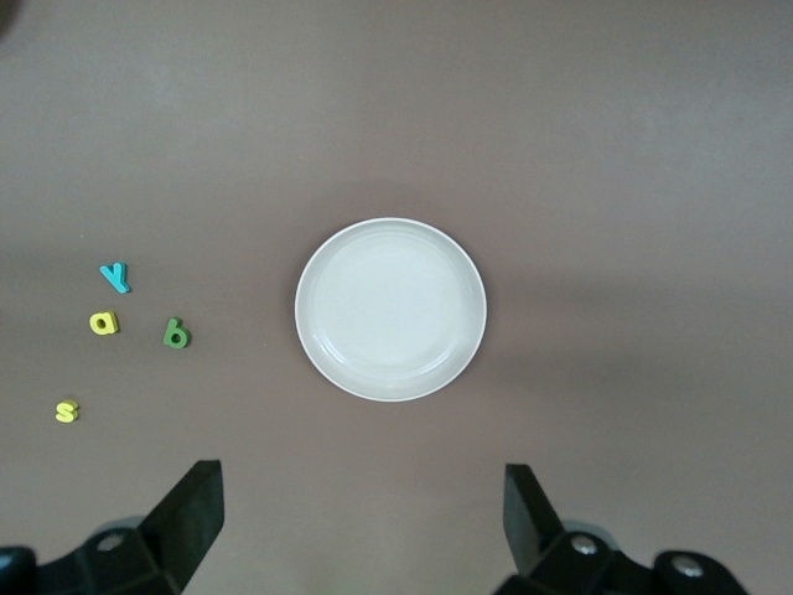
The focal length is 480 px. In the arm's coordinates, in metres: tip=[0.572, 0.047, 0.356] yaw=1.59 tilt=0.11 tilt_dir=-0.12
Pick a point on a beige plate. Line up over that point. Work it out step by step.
Beige plate: at (390, 309)
Where the gripper would land: (390, 280)
Gap right in the picture ≈ -0.001 m
Gap up in the picture ≈ -0.031 m
Picture right, in the arm's axes = (cos(yaw), sin(yaw)) = (cos(1.59), sin(1.59)) = (-0.019, 1.000)
Picture up, in the arm's axes = (-sin(yaw), cos(yaw)) = (-1.000, -0.019)
Move = gap right × picture right + gap up × picture up = -0.001 × (-0.019, 1.000) + (-0.031) × (-1.000, -0.019) = (0.031, 0.000) m
Goal = tip + move = (0.572, 0.047) + (0.031, 0.000) = (0.603, 0.047) m
Distance to move = √(0.031² + 0.000²) = 0.031 m
Lined up before the move (within 0.02 m)? 0.031 ≥ 0.02, so no
